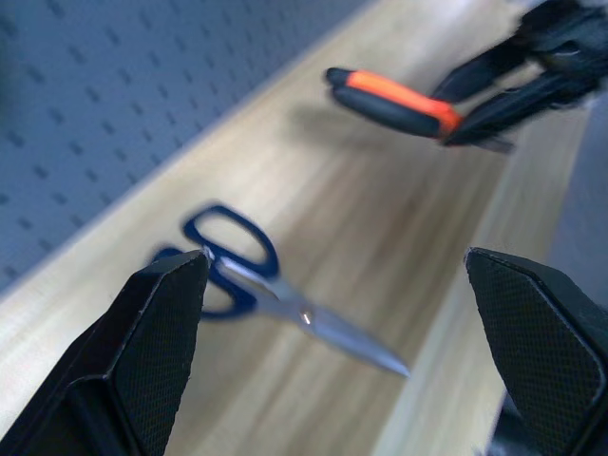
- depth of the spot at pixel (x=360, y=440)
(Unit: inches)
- About 8.2 inches.
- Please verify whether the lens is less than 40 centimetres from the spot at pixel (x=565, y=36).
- Yes.
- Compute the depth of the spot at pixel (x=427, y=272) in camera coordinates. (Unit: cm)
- About 27.2 centimetres.
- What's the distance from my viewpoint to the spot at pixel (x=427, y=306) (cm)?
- About 25.7 centimetres.
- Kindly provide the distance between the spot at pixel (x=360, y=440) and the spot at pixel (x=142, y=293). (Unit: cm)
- About 18.4 centimetres.
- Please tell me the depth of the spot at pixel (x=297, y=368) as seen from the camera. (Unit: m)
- About 0.228 metres.
